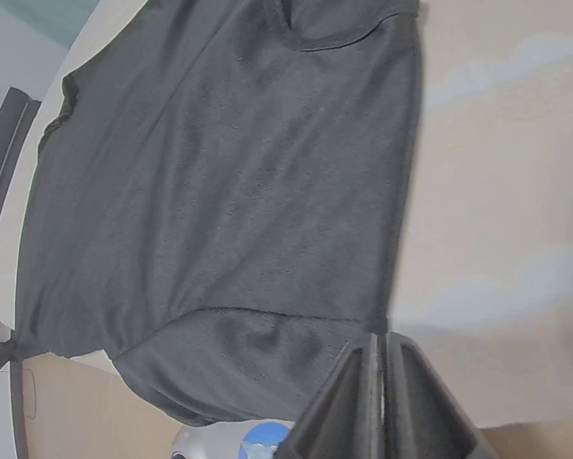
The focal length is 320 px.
### What's the range from the camera to the point at [361, 289]?
103mm

### From this vantage point, how far off is the point at [439, 167]?
99mm

### the point at [527, 244] or the point at [145, 173] nearer to camera
the point at [527, 244]

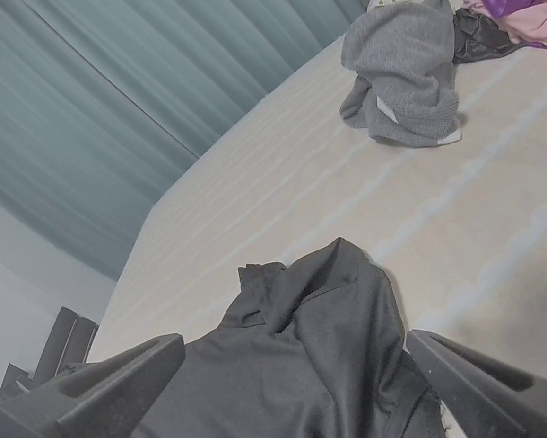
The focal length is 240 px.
### What's the range from the camera to the point at [72, 111]?
1219mm

### From this vantage point, how far off is the point at [262, 331]?
226mm

### the point at [147, 66] or the point at [480, 199] nearer to camera
the point at [480, 199]

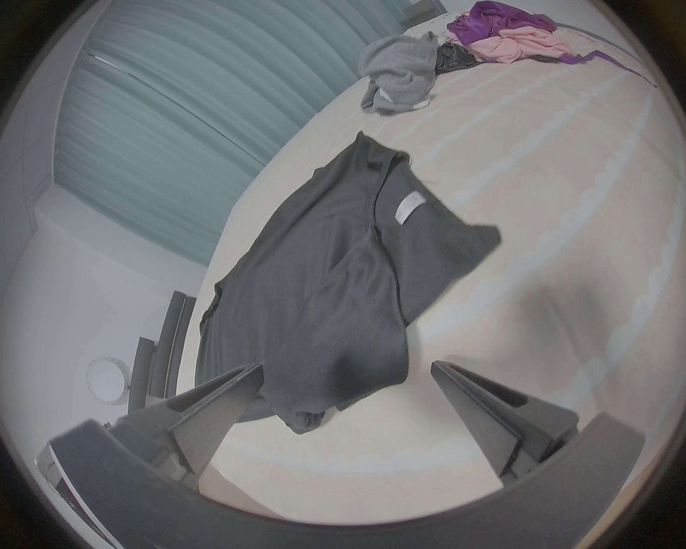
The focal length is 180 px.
### What's the range from the camera to the point at [480, 235]?
109mm

### From this vantage point, how far off is the point at [415, 338]?
115mm

### the point at [189, 401] or the point at [278, 140] nearer to camera
the point at [189, 401]

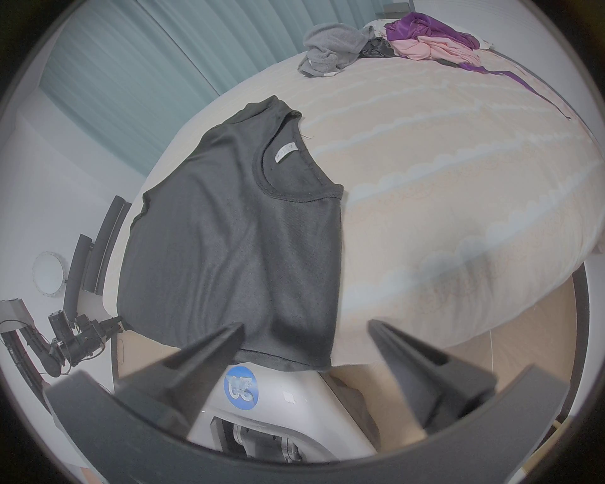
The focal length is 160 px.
### What's the range from the camera to the point at [396, 139]?
135mm

### From this vantage point, how far off is the point at [280, 232]?
139mm

### the point at [334, 326] or the point at [325, 235] nearer to camera
the point at [334, 326]

